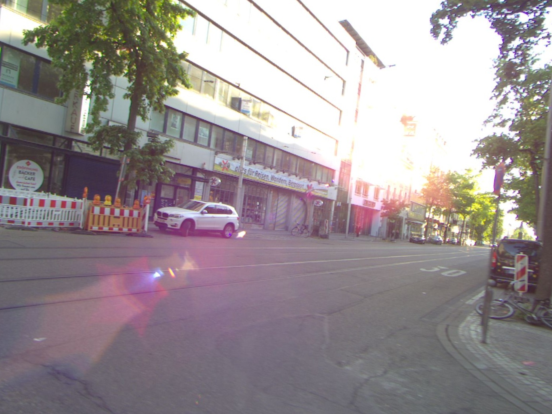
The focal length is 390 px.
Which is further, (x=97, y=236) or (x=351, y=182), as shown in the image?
(x=351, y=182)

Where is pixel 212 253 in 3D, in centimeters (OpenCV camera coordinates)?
(-208, 146, 1270)

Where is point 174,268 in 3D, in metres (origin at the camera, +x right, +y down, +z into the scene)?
(-2.31, 1.36, 8.92)

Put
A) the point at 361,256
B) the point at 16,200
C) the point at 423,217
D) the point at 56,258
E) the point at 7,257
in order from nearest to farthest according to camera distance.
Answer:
1. the point at 7,257
2. the point at 56,258
3. the point at 16,200
4. the point at 361,256
5. the point at 423,217

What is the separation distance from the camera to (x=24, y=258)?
7904 millimetres

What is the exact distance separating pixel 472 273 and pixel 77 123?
19.9m

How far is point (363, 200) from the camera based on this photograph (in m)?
49.2

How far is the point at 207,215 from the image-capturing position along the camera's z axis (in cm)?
1951

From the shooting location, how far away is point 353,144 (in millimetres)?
46056

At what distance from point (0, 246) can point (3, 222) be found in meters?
4.50

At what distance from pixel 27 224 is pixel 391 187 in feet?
169

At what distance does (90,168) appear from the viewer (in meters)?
20.0

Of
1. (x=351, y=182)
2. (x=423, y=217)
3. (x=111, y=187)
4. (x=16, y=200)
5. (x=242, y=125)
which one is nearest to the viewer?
(x=16, y=200)

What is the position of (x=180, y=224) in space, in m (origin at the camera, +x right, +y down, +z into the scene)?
(-4.39, 0.78, 18.10)

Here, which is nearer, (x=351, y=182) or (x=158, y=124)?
(x=158, y=124)

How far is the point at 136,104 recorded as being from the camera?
54.6ft

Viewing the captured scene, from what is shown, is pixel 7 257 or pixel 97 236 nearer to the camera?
pixel 7 257

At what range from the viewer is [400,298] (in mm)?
9077

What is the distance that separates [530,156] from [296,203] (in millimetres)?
18979

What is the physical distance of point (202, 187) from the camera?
26.5 m

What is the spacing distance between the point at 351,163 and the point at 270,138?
17.3 m

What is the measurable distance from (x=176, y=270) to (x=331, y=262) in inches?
291

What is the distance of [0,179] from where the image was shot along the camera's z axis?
16603 millimetres
